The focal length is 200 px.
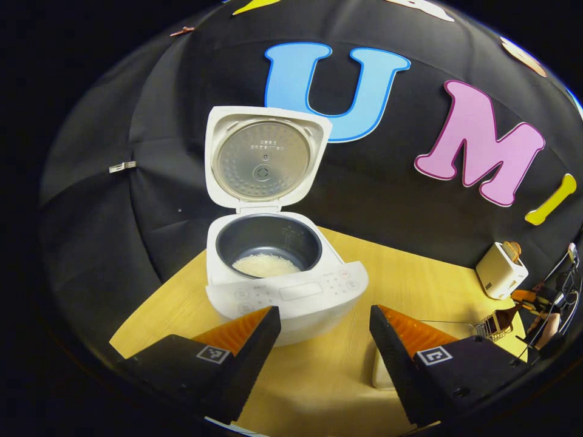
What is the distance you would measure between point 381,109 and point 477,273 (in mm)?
764

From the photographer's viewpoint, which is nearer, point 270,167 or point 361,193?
point 270,167

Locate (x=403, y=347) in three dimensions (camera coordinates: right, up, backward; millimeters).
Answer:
(55, -78, -68)

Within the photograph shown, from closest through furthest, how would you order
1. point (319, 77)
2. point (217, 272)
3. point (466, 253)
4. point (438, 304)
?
point (217, 272) < point (319, 77) < point (438, 304) < point (466, 253)

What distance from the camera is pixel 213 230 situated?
372 millimetres

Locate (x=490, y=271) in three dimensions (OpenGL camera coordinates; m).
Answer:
(0.698, -0.218, -0.394)

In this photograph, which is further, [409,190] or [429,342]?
[409,190]

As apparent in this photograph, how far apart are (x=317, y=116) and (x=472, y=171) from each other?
39.9 cm

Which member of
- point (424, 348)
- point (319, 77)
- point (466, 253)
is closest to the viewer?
point (424, 348)

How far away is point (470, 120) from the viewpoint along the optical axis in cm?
23.5

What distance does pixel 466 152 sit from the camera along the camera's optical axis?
291 mm

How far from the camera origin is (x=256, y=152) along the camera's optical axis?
1.175 ft

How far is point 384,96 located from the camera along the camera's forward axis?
301 millimetres

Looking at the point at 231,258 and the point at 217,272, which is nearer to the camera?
the point at 217,272

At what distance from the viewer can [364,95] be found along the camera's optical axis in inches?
12.50

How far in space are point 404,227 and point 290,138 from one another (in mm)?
442

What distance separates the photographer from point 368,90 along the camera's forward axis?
1.004 feet

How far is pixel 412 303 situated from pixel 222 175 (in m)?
0.57

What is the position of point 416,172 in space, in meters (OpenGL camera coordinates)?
(0.296, 0.131, -0.390)

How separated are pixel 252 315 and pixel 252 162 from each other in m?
0.32

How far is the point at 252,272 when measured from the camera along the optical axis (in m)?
0.41

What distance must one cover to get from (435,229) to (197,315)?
688 millimetres

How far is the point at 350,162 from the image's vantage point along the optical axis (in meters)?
0.44
